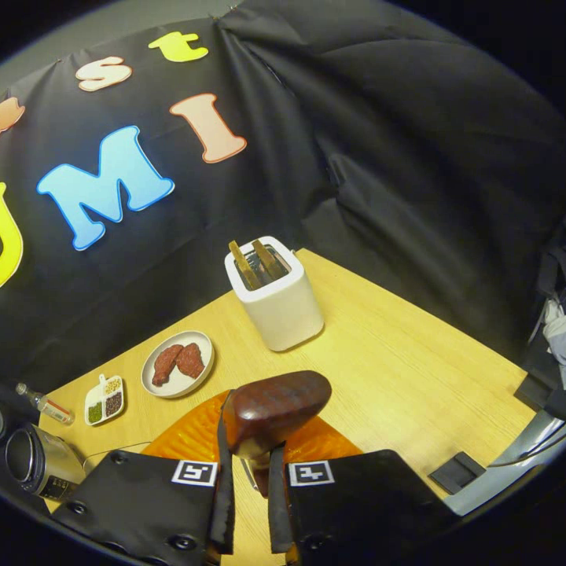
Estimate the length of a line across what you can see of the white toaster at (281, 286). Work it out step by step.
Actual span ≈ 11.1 cm
Endpoints: (242, 304), (307, 276)
Span in the image = √((307 − 242)² + (304 − 276)²) = 71 px
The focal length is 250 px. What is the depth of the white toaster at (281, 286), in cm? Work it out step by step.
Distance = focal length × actual span / span in the image = 250 × 11.1 / 71 = 39.1 cm
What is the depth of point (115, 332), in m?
0.741
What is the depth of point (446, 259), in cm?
64.4
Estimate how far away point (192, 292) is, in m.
0.812
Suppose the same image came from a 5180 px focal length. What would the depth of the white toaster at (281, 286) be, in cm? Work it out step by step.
Distance = focal length × actual span / span in the image = 5180 × 11.1 / 71 = 809.8 cm
